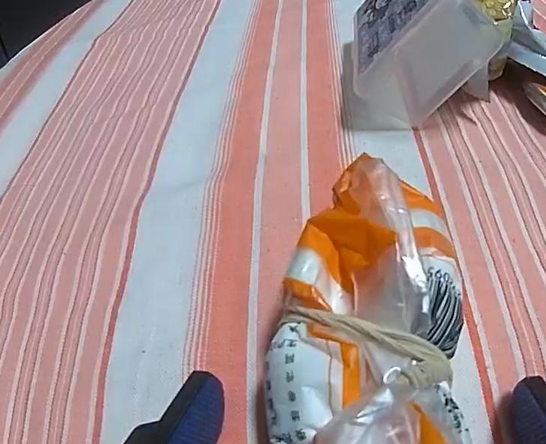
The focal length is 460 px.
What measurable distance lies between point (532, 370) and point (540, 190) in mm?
80

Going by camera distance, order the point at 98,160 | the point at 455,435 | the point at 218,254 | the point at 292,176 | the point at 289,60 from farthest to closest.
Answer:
the point at 289,60, the point at 98,160, the point at 292,176, the point at 218,254, the point at 455,435

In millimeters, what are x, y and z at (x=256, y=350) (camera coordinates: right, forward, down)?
(-6, 134, 38)

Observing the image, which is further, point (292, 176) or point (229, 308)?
point (292, 176)

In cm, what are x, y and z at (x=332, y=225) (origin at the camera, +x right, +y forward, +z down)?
(1.7, 13.3, 0.1)

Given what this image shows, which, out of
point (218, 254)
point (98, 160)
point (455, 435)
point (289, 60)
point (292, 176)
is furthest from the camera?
point (289, 60)

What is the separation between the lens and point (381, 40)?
183 mm

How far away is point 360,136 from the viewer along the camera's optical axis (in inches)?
7.71

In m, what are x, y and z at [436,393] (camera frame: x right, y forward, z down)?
(0.036, 0.095, 0.039)

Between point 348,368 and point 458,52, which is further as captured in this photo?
point 458,52

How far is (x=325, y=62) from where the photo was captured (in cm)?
24.5

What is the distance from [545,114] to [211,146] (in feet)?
0.498

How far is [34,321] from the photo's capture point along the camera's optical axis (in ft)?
0.506

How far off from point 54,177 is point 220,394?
0.147 m

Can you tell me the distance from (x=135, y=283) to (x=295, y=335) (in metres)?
0.071

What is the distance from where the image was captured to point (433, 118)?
0.650 ft

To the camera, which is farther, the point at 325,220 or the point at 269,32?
the point at 269,32

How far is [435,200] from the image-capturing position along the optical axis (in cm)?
16.6

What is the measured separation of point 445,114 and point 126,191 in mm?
145

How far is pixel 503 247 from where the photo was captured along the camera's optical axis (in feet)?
0.476

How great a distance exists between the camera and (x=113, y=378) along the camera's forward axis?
13.4cm

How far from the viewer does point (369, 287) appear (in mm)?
120

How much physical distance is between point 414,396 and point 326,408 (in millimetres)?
20
